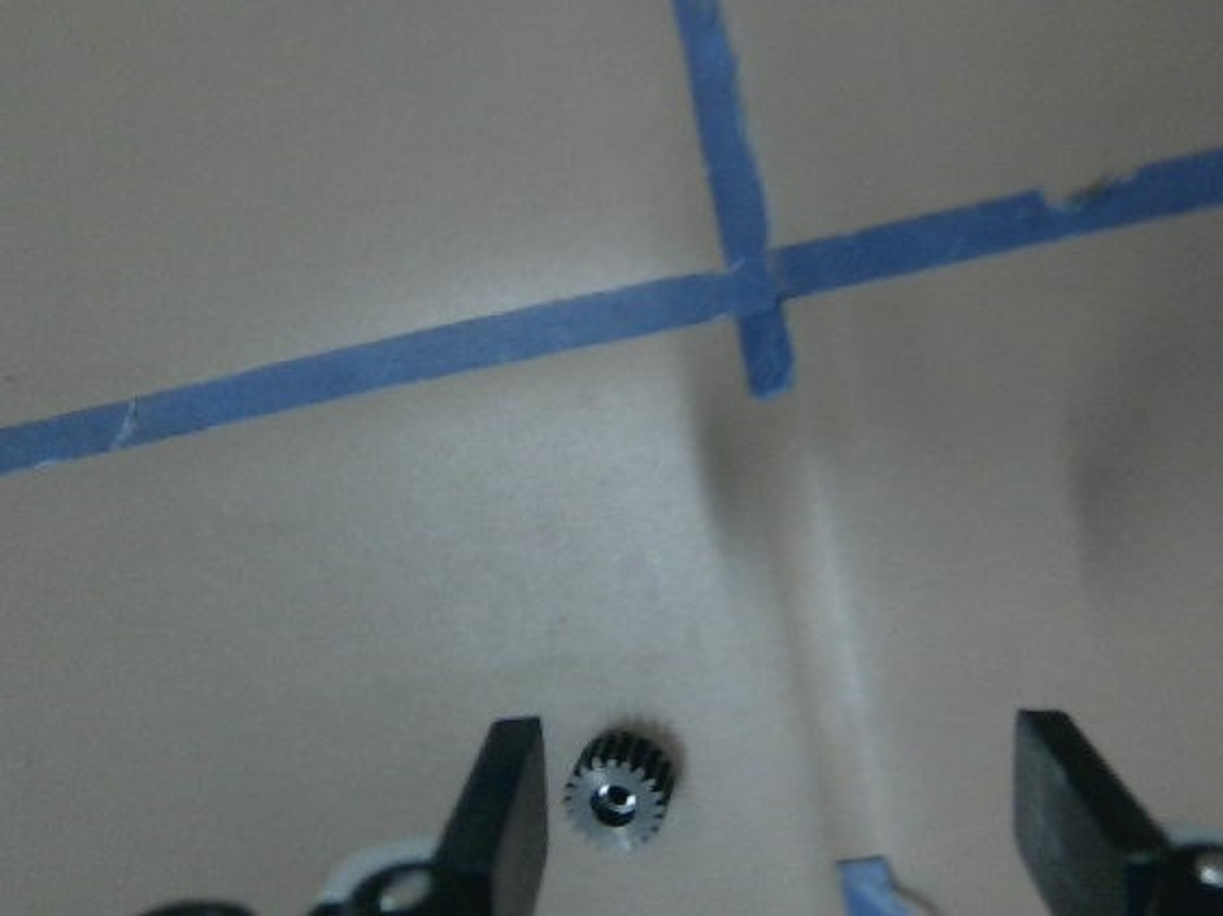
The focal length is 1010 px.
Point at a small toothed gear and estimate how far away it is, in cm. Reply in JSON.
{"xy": [621, 784], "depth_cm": 21.1}
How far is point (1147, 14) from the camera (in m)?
0.177
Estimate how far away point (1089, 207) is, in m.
0.184
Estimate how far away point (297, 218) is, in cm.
20.5
